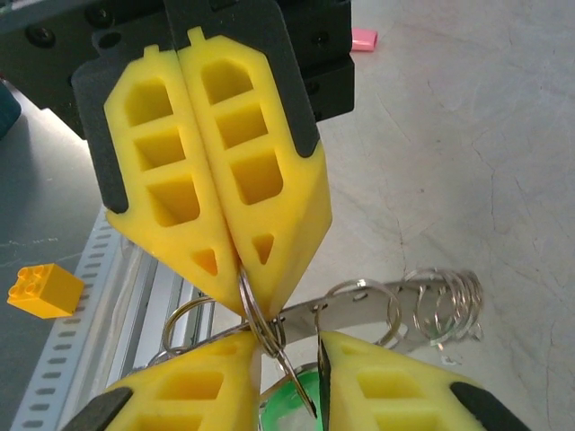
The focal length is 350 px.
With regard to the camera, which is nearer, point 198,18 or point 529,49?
point 198,18

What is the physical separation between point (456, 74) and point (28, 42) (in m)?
0.389

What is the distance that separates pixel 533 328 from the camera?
21.7cm

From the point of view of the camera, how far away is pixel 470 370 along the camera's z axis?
21.2cm

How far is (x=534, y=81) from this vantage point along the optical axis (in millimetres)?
337

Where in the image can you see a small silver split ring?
(254, 310)

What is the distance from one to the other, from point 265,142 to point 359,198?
0.241 metres

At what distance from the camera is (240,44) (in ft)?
0.264

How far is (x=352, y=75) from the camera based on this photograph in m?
0.126

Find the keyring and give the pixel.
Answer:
[386, 303]

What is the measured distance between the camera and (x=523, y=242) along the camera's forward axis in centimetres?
24.9

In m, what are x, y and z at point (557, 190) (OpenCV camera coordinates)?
(0.208, -0.020, 0.266)

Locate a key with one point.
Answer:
(293,410)

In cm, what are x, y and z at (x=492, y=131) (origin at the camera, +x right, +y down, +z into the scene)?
(18.8, -7.6, 31.4)

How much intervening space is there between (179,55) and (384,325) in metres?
0.215

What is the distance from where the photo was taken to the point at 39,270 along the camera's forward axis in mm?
286

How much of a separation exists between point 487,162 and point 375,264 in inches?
5.28

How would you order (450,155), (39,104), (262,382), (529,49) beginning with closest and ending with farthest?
(39,104)
(262,382)
(450,155)
(529,49)

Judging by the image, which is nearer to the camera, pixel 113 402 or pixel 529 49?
pixel 113 402

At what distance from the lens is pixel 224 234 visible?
7.6 centimetres
